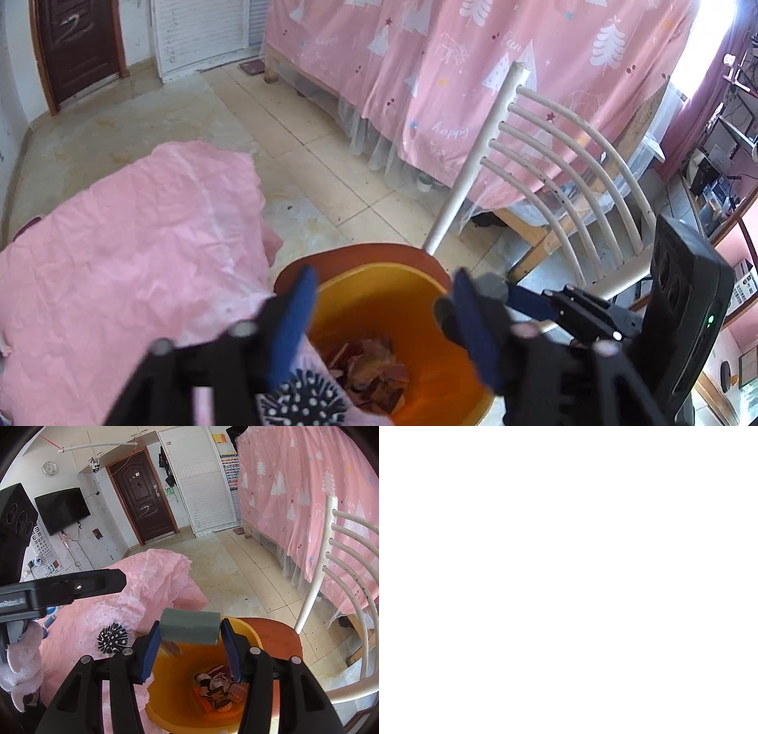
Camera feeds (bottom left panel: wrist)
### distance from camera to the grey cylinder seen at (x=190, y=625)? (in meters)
0.110 m.

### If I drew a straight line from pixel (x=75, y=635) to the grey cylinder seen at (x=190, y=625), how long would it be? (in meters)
Approximately 0.233 m.

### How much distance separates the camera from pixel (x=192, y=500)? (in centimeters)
Close to 203.4 cm.

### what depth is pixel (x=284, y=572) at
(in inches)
That's 42.9 in.

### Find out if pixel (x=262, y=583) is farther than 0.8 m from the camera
yes

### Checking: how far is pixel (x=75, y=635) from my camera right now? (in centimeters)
About 19.4 cm.

